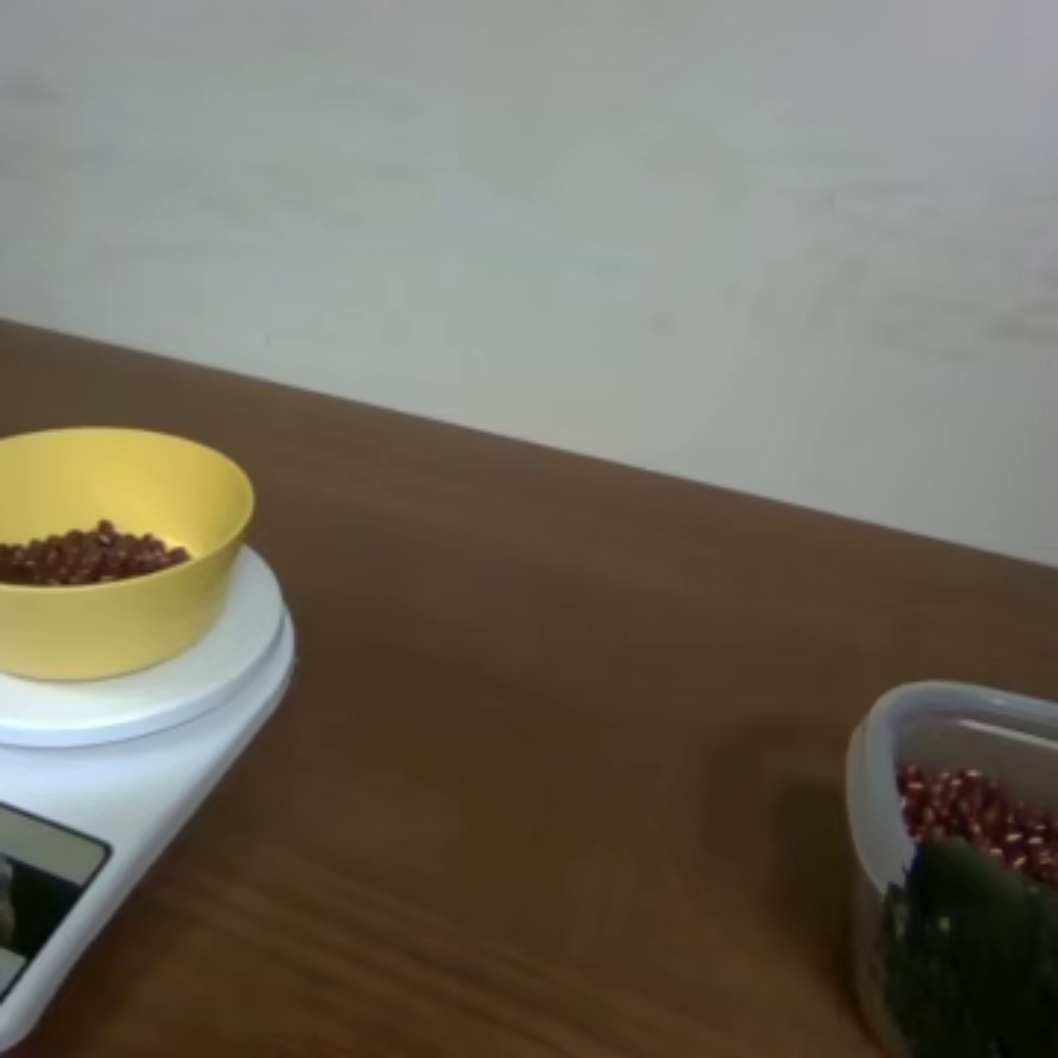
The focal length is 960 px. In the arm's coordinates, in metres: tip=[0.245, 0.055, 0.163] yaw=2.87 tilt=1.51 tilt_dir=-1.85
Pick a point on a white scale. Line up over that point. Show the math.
White scale: at (77, 765)
Spot straight below the gripper: below the image
Error right in the image ≈ -0.107 m
Error up in the image ≈ 0.167 m
Image right, in the arm's axes = (cos(yaw), sin(yaw)) = (cos(2.87), sin(2.87)) = (-0.963, 0.268)
Image up, in the arm's axes = (-sin(yaw), cos(yaw)) = (-0.268, -0.963)
Move = error right * image right + error up * image up = -0.107 * (-0.963, 0.268) + 0.167 * (-0.268, -0.963) = (0.058, -0.189) m
Goal = tip + move = (0.245, 0.055) + (0.058, -0.189) = (0.303, -0.134) m
Distance to move = sqrt(0.058^2 + (-0.189)^2) = 0.198 m
Lined up before moving (within 0.02 m)? 0.198 >= 0.02, so no
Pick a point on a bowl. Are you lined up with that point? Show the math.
Bowl: at (30, 486)
Spot straight below the gripper: below the image
Error right in the image ≈ -0.158 m
Error up in the image ≈ 0.275 m
Image right, in the arm's axes = (cos(yaw), sin(yaw)) = (cos(2.87), sin(2.87)) = (-0.963, 0.268)
Image up, in the arm's axes = (-sin(yaw), cos(yaw)) = (-0.268, -0.963)
Move = error right * image right + error up * image up = -0.158 * (-0.963, 0.268) + 0.275 * (-0.268, -0.963) = (0.078, -0.307) m
Goal = tip + move = (0.245, 0.055) + (0.078, -0.307) = (0.323, -0.252) m
Distance to move = sqrt(0.078^2 + (-0.307)^2) = 0.317 m
Lined up (within 0.02 m)? 0.317 >= 0.02, so no
